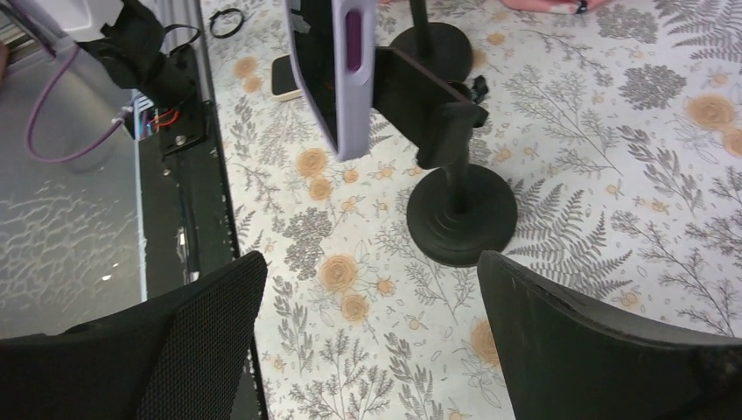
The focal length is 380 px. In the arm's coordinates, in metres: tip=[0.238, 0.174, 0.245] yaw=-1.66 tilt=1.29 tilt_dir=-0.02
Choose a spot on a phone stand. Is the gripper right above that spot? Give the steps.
Phone stand: pixel (462, 209)
Spot straight below the gripper: (436, 328)
Offset right in the image ≈ 0.035 m
Offset up in the image ≈ 0.109 m
Image right, in the arm's axes = (cos(yaw), sin(yaw)) = (cos(-1.66), sin(-1.66)) = (-0.089, -0.996)
Image up, in the arm's axes = (-sin(yaw), cos(yaw)) = (0.996, -0.089)
Move = offset right × image right + offset up × image up = 0.035 × (-0.089, -0.996) + 0.109 × (0.996, -0.089) = (0.105, -0.045) m
New position = tip + move = (0.238, 0.174) + (0.105, -0.045) = (0.343, 0.129) m
Distance to move = √(0.105² + (-0.045)²) = 0.114 m
Lined up (within 0.02 m)? 0.114 ≥ 0.02, so no
